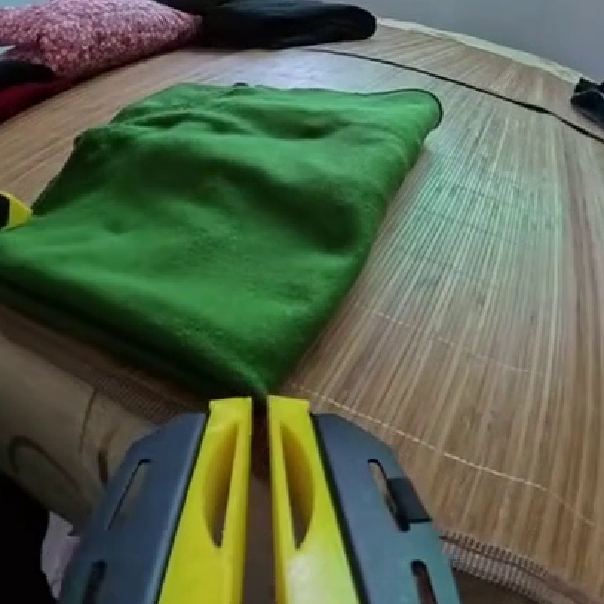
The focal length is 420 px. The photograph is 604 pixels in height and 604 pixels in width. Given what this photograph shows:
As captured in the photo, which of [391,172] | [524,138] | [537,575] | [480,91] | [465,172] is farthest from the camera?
[480,91]

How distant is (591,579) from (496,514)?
0.063m

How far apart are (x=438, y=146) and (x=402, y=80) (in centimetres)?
30.4

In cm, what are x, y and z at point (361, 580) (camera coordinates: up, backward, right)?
(-4.8, -6.1, 1.2)

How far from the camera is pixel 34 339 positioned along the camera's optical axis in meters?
0.237

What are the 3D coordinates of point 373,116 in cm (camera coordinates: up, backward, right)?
(17.9, -38.8, 6.8)

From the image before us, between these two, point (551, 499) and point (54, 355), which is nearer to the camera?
point (551, 499)

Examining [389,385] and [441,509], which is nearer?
[441,509]

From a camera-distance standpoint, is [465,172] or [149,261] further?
[465,172]

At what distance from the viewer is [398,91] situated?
0.480m

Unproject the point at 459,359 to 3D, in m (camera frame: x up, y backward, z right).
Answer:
(-0.030, -0.238, 0.093)

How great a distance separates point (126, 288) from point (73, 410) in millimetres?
80

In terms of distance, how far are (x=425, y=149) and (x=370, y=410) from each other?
0.368 meters

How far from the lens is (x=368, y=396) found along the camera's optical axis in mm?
213

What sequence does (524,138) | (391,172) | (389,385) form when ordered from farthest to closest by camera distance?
1. (524,138)
2. (391,172)
3. (389,385)

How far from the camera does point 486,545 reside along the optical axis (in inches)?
5.98

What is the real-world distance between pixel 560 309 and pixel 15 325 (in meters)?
0.386

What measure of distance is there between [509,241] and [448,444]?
22.2 cm

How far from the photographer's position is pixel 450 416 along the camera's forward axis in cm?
20.7

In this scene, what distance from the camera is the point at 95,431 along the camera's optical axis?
213mm

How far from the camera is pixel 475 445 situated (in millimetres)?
194

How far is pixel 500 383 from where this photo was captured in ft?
0.742

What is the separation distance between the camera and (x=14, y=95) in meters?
0.637
